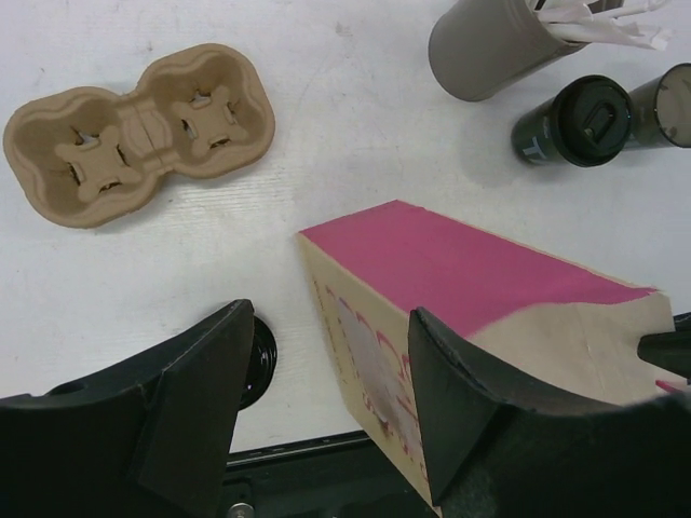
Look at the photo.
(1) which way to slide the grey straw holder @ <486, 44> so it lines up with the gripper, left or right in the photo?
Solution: left
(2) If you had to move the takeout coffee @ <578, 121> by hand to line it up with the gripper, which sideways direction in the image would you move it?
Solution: left
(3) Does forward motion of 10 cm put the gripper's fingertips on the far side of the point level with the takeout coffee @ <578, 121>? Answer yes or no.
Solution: no
